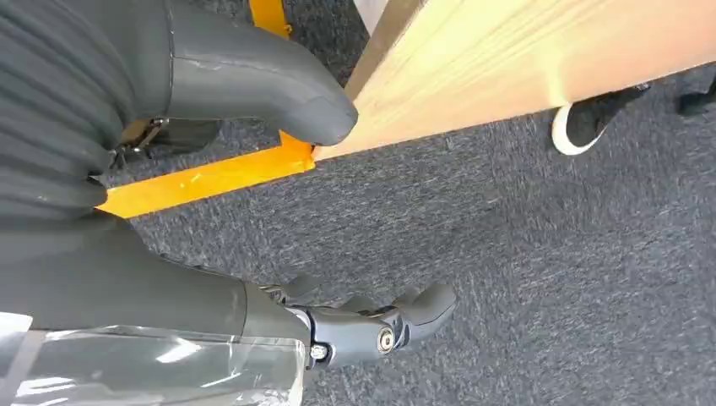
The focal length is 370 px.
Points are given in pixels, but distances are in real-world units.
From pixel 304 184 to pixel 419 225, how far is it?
252mm

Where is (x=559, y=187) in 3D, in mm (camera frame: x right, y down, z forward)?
(452, -41, 817)

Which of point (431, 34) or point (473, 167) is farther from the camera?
point (473, 167)

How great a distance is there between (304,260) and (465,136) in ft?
1.40

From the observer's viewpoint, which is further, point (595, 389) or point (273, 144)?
point (595, 389)

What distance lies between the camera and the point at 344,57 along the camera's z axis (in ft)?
2.39

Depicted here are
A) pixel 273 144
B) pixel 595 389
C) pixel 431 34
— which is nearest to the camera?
pixel 431 34

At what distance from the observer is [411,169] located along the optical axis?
2.499 ft

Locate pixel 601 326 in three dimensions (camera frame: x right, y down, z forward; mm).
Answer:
(574, 284, 854)

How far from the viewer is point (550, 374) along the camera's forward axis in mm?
836

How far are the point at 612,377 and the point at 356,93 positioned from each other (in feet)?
3.29

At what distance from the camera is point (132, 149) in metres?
0.64

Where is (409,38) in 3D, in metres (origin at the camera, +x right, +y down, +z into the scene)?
(0.020, -0.066, 0.144)

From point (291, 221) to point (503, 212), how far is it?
1.495ft

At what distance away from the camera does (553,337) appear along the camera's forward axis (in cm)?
83.4

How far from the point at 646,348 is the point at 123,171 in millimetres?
1224

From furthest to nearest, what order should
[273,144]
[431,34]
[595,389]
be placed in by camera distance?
[595,389], [273,144], [431,34]

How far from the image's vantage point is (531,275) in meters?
0.82

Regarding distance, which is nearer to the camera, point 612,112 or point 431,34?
point 431,34

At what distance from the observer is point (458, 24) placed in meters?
0.14

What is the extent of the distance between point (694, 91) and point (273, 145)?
99.2 centimetres

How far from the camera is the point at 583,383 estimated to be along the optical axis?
0.85m

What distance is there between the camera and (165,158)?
681 mm
